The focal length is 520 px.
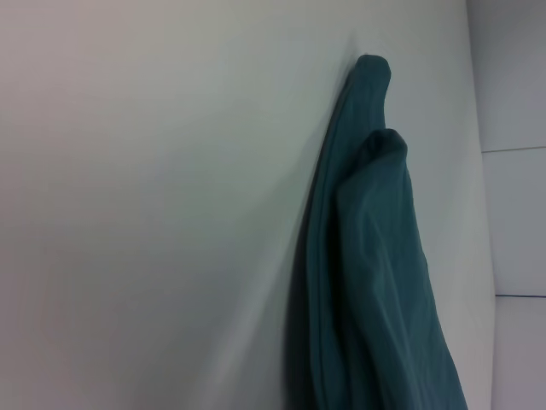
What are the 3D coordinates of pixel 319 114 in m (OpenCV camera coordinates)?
(0.023, -0.042, 0.228)

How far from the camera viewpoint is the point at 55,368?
0.317ft

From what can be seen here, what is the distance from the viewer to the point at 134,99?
11.9 centimetres

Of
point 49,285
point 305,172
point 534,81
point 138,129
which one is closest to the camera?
point 49,285

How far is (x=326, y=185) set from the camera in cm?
22.2

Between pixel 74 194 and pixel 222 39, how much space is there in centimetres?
7.6

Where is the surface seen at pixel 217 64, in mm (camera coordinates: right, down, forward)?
(-15, -42, 153)

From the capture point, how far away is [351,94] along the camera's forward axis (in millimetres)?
254

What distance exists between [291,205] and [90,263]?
10.3 centimetres

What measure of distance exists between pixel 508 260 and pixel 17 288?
115.7 cm

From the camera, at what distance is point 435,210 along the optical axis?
1.634 feet

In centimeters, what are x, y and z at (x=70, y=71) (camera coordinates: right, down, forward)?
(-3.9, -2.7, 10.3)

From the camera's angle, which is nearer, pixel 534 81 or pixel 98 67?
pixel 98 67

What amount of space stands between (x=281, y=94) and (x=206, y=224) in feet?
0.232

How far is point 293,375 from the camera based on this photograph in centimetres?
19.0

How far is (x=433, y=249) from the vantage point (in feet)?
1.584

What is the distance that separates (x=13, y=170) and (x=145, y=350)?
0.167 ft

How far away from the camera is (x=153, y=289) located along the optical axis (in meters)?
0.122

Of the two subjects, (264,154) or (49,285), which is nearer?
(49,285)

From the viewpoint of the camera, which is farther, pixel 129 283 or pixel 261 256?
pixel 261 256

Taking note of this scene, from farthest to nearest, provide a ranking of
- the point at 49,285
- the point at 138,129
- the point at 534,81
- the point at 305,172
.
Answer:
the point at 534,81, the point at 305,172, the point at 138,129, the point at 49,285

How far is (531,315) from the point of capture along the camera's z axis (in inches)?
44.10

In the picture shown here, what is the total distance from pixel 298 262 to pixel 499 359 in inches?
40.39
